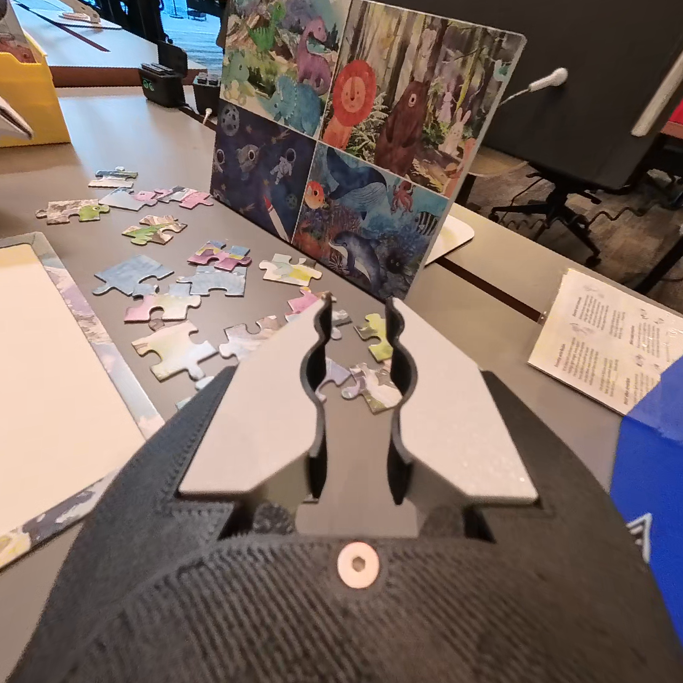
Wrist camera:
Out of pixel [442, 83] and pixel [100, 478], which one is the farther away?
pixel [442, 83]
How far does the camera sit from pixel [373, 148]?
around 29.8 centimetres
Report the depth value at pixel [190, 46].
around 407.1 centimetres
